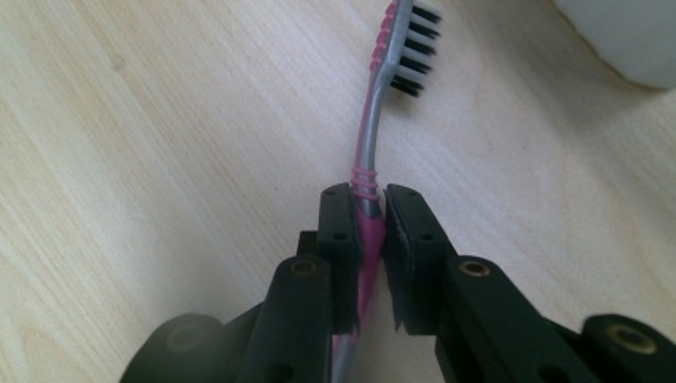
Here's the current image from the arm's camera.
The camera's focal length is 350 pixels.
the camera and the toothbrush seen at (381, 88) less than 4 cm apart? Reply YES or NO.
NO

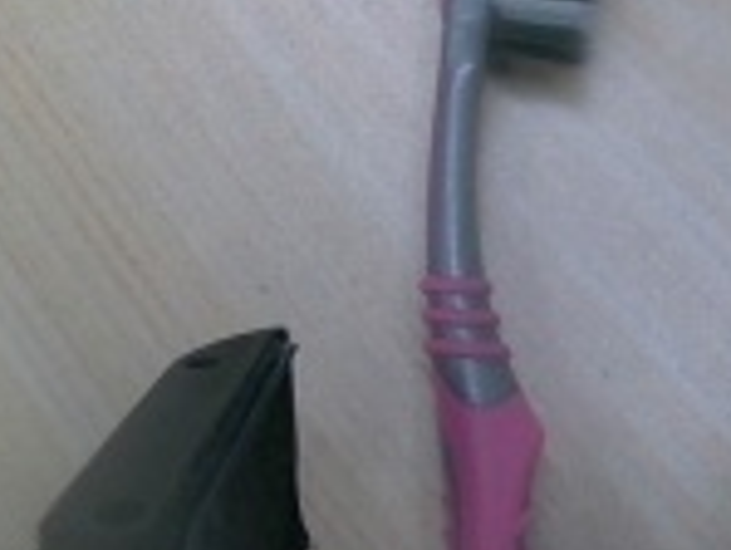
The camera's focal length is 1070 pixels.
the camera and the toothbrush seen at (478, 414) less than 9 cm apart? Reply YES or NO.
NO

